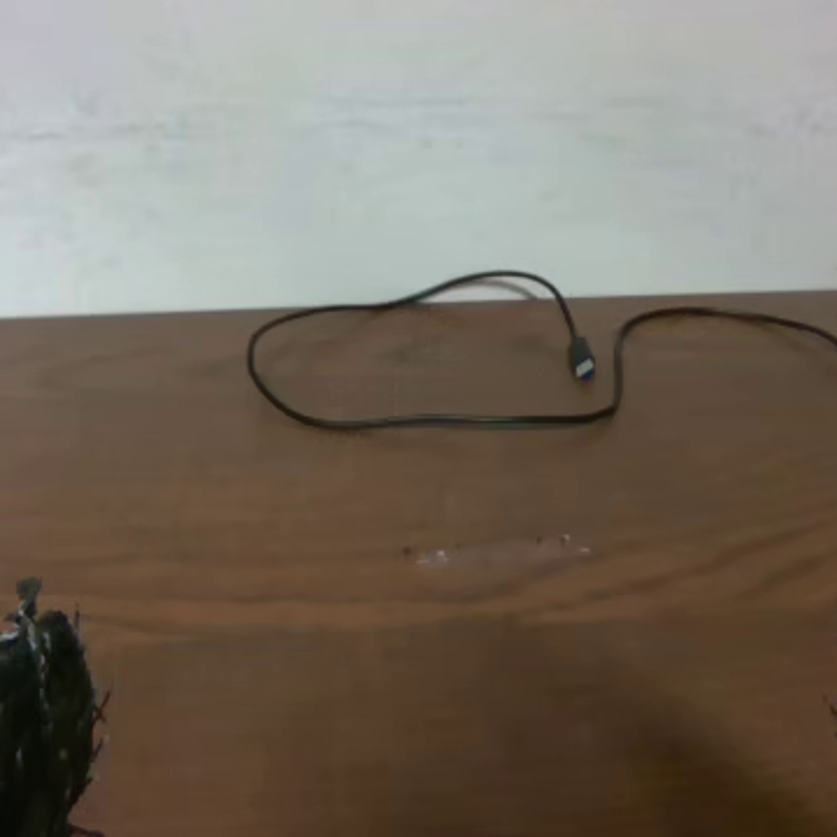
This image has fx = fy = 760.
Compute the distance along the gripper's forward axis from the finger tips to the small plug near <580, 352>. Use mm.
423 mm.
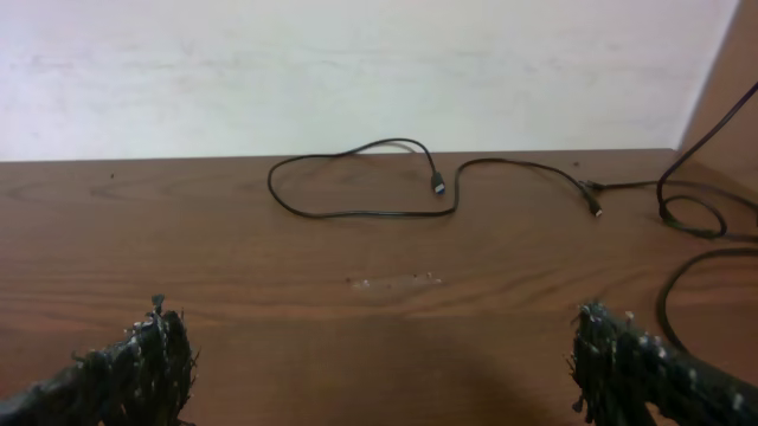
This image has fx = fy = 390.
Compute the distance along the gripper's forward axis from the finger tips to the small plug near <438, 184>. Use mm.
411 mm.
